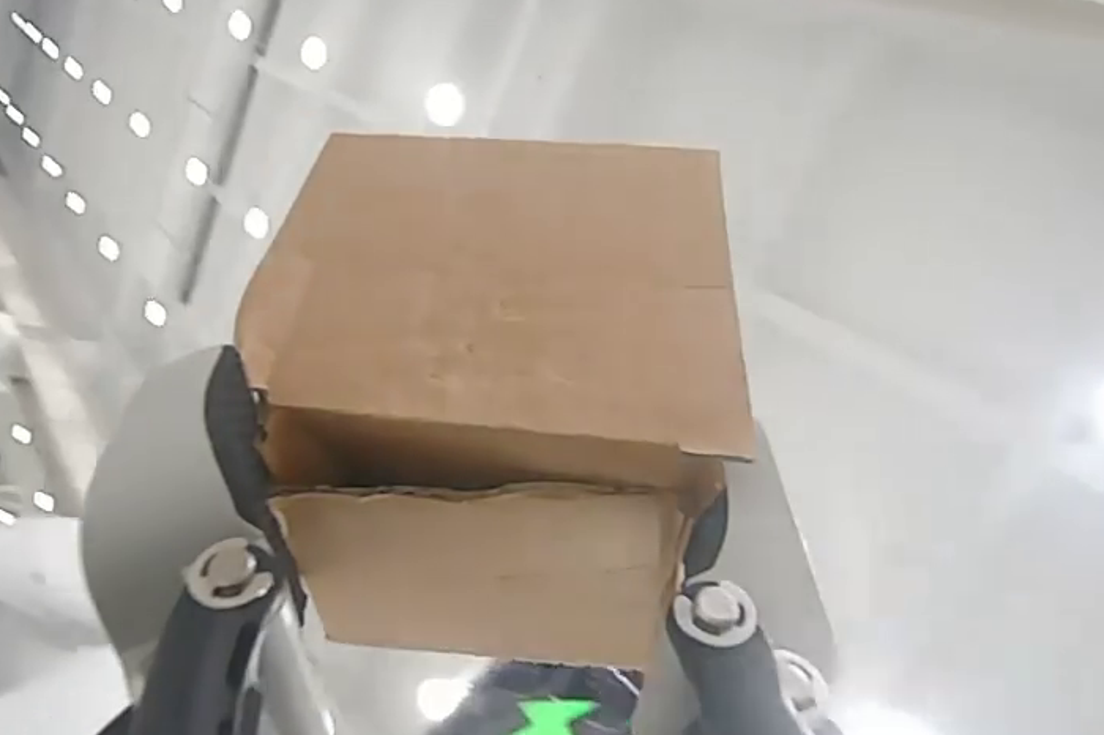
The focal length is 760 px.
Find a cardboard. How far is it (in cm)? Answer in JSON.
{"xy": [496, 361], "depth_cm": 11.4}
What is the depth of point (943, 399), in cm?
527.7
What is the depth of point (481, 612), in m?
0.139
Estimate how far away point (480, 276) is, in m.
0.125
